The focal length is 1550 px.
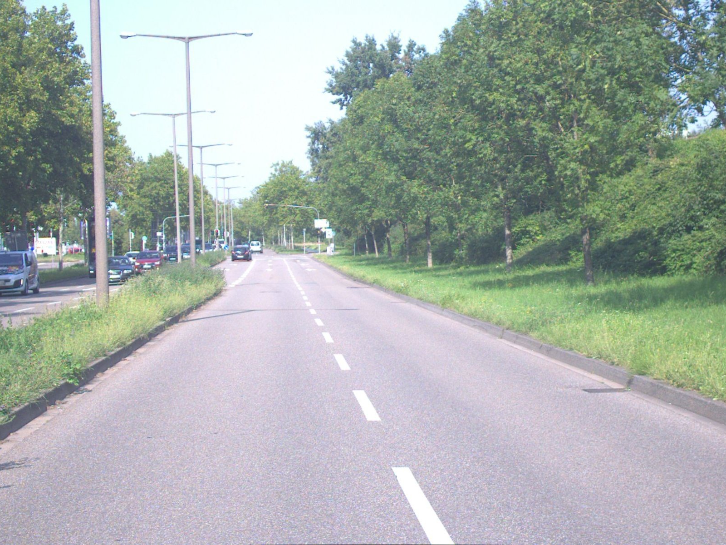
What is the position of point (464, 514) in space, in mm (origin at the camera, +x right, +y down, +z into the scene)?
(600, 1417, 9169)

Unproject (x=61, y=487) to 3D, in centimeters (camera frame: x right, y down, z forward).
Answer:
(-199, 140, 1025)

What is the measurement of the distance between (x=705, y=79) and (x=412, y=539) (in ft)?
59.7

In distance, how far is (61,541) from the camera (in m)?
8.45

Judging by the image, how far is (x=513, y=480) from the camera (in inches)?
414

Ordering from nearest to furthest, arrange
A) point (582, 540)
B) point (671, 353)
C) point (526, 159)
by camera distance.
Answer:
point (582, 540) < point (671, 353) < point (526, 159)

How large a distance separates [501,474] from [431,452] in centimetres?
130

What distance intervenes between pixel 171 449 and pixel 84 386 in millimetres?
4271

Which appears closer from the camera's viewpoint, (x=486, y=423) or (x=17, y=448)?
(x=17, y=448)

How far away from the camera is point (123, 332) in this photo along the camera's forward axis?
72.7 feet

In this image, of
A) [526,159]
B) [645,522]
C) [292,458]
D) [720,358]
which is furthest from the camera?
[526,159]

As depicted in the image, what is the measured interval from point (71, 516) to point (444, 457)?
3.40 metres

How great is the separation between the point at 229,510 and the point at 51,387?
590 cm

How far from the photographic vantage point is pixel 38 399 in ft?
45.6

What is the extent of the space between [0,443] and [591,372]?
960 cm

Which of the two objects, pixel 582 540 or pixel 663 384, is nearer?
pixel 582 540

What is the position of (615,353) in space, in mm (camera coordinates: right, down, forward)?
(3145, 996, 19383)

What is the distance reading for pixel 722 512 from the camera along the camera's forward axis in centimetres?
929

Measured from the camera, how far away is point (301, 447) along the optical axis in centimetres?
1228

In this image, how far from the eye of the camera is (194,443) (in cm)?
1252

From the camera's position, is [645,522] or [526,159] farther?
[526,159]

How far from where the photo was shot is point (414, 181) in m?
69.5

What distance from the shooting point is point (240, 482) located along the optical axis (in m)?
10.4
